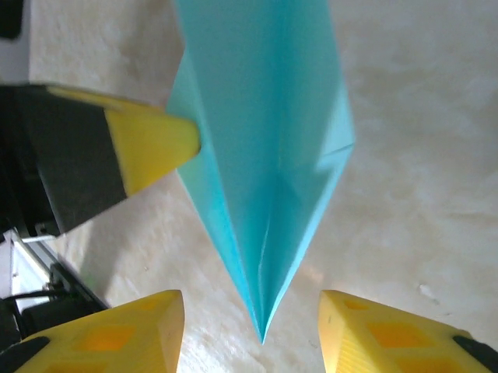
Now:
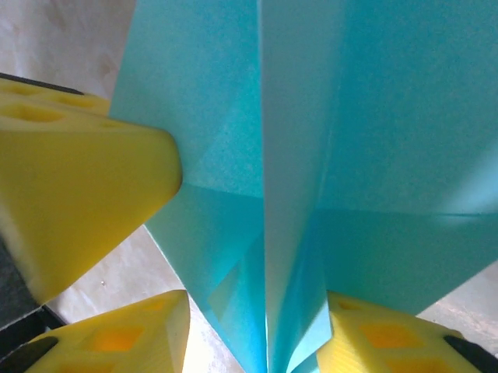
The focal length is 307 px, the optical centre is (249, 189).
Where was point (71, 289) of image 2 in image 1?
[118, 277]
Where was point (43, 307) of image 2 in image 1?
[92, 297]
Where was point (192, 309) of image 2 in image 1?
[215, 281]
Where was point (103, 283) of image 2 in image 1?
[146, 268]
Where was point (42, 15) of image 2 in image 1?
[123, 71]
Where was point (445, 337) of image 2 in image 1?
on the gripper
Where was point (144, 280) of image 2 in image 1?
[179, 262]
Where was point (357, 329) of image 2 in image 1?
on the gripper
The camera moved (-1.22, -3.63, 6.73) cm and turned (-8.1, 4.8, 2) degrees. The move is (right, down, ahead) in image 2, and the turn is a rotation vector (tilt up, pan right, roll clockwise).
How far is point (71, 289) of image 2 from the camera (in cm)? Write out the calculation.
In image 1: (118, 277)
Lens distortion: small
With the camera's turn undone = (118, 277) rotated by (8.1, -4.8, -2) degrees = (94, 239)
Shift in y = 239 - 289 = -50 px
Pixels from centre = 239 - 189 = 50 px
Depth = (focal length * move down - pixels from centre * move ahead) / shift = (307 * (-3.63) - 50 * 6.73) / (-50) = (-1114.41 - 336.5) / (-50) = -1450.91 / (-50) = 29.0 cm
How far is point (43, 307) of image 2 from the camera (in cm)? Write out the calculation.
In image 1: (92, 297)
Lens distortion: small
With the camera's turn undone = (92, 297) rotated by (8.1, -4.8, -2) degrees = (69, 260)
Shift in y = 260 - 307 = -47 px
Pixels from centre = 260 - 189 = 71 px
Depth = (focal length * move down - pixels from centre * move ahead) / shift = (307 * (-3.63) - 71 * 6.73) / (-47) = (-1114.41 - 477.83) / (-47) = -1592.24 / (-47) = 33.9 cm
